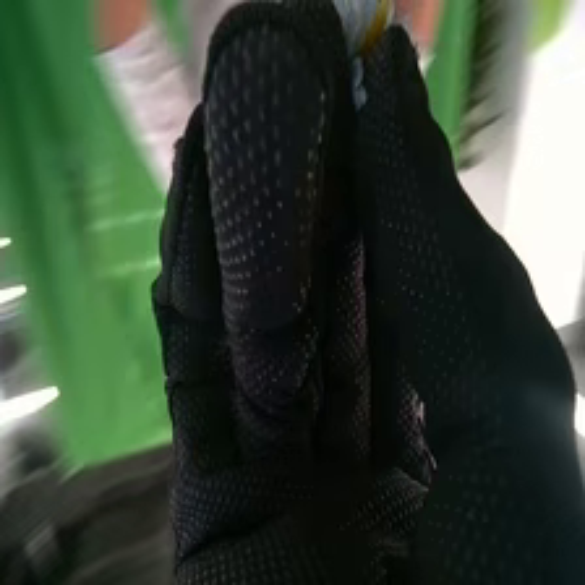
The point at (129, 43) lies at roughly 50.5 cm from the camera.
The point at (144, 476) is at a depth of 248.5 cm.
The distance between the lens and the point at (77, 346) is 119.8 cm.
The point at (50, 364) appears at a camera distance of 117.2 cm.
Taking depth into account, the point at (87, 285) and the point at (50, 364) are 23.5 cm apart.
